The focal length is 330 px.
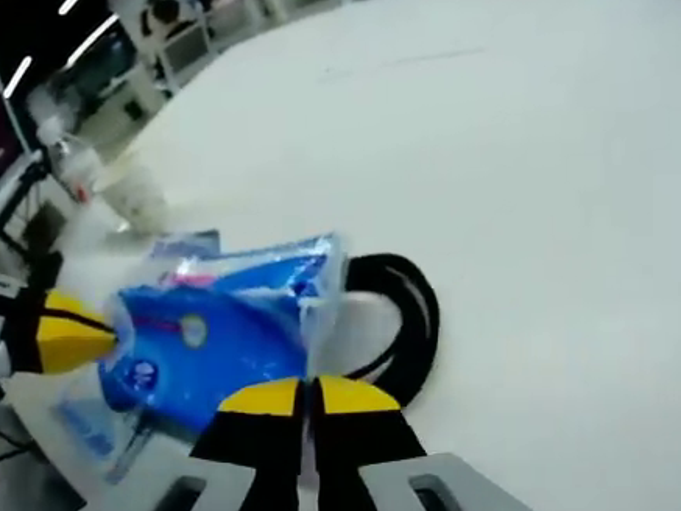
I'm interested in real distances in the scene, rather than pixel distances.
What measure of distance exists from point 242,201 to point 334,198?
99 millimetres

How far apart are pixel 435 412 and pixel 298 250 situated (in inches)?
4.29

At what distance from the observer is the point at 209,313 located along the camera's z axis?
156 mm

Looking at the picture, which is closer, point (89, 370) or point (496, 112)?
point (89, 370)

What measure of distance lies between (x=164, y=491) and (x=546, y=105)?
1.203ft

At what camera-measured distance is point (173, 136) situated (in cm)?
52.2

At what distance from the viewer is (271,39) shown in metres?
0.78

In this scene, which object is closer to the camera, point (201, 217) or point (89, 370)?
point (89, 370)

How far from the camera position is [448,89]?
31.8 cm

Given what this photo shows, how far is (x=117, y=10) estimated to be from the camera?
2.51 m

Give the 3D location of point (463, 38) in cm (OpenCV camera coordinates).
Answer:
(19.9, -31.9, 39.7)

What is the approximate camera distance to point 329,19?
72.1 cm

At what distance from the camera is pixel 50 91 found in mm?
2695

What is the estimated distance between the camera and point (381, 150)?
0.941 ft

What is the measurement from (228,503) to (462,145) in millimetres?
281

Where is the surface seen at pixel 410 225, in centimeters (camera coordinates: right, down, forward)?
(4.9, -2.0, 22.5)

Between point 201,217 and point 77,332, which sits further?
point 201,217

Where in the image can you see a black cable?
(407, 309)
